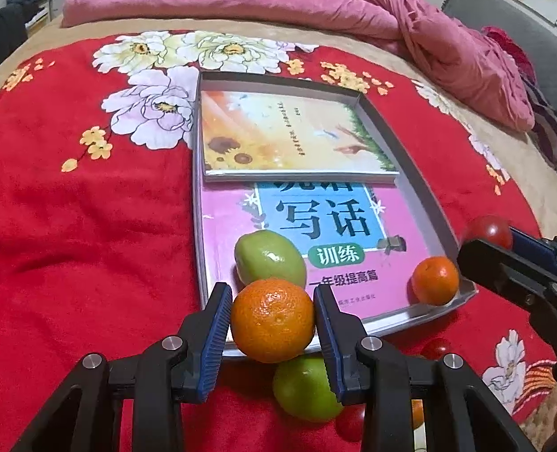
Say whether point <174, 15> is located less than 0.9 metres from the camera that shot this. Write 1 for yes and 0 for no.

1

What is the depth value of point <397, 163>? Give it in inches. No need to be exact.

About 11 inches

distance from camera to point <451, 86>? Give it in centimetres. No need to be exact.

About 54 centimetres

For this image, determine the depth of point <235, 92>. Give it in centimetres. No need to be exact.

About 30 centimetres

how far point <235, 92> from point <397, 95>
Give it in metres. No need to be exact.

About 0.28 metres

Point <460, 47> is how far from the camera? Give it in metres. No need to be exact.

About 0.45 metres

